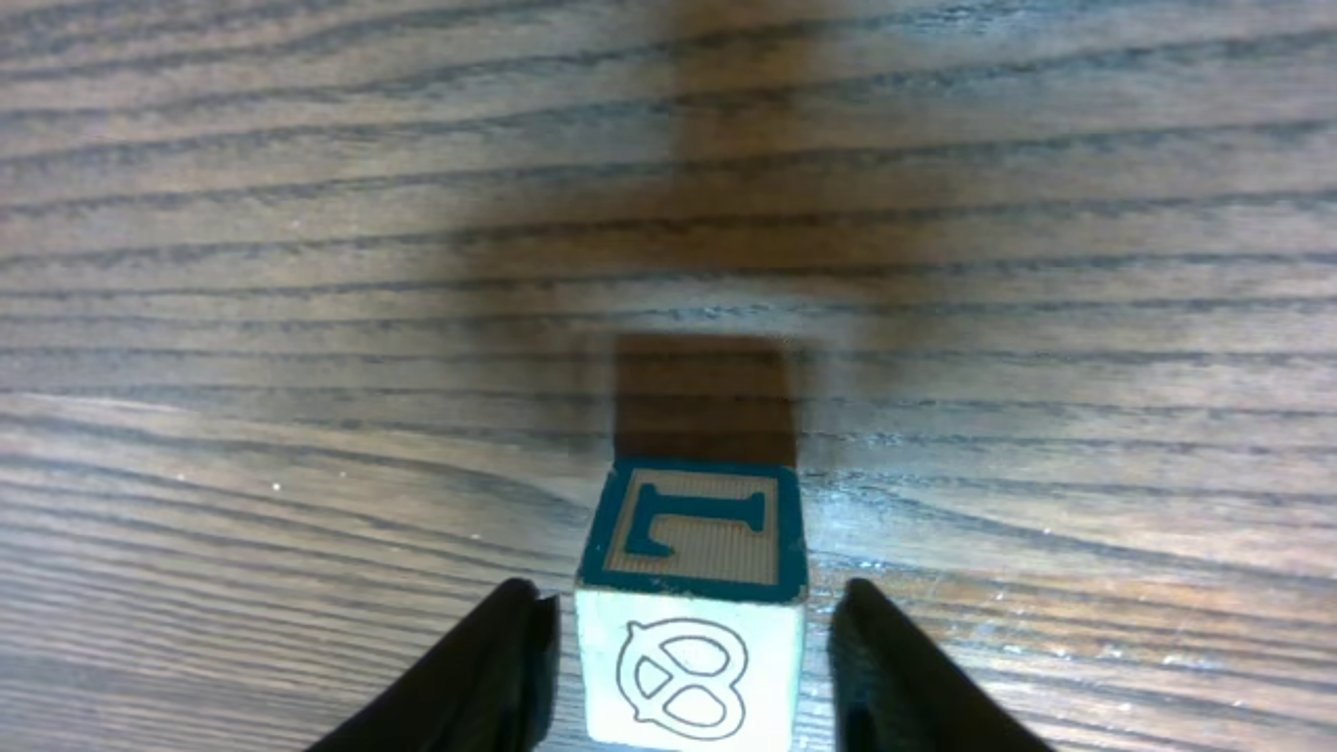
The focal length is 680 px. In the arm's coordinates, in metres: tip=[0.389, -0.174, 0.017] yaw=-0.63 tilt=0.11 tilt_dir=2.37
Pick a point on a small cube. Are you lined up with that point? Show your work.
Small cube: pixel (694, 565)
Spot straight below the gripper: (663, 617)
Error right in the picture ~ 0.004 m
Error up in the picture ~ 0.012 m
Picture right, in the arm's axes = (cos(yaw), sin(yaw)) = (cos(-0.63), sin(-0.63)) = (0.808, -0.589)
Picture up, in the arm's axes = (-sin(yaw), cos(yaw)) = (0.589, 0.808)
Move = error right * picture right + error up * picture up = 0.004 * (0.808, -0.589) + 0.012 * (0.589, 0.808) = (0.010, 0.007) m
New position = tip + move = (0.389, -0.174) + (0.010, 0.007) = (0.399, -0.167) m
Length of the move = sqrt(0.010**2 + 0.007**2) = 0.012 m
Lined up (within 0.02 m)? 0.012 < 0.02, so yes
